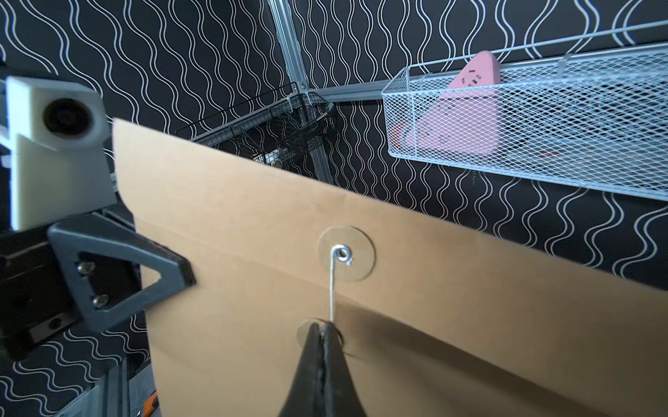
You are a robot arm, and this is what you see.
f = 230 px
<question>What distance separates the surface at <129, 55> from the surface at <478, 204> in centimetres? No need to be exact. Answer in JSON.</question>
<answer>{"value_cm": 78}</answer>
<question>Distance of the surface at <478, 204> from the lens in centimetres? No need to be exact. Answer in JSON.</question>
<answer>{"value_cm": 50}</answer>
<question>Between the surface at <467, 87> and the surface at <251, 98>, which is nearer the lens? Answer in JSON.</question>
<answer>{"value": "surface at <467, 87>"}</answer>
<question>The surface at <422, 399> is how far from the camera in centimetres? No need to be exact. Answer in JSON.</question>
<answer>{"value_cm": 10}</answer>
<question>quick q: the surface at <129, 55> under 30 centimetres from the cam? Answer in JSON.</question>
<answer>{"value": false}</answer>
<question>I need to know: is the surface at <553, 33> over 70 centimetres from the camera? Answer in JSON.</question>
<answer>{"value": false}</answer>
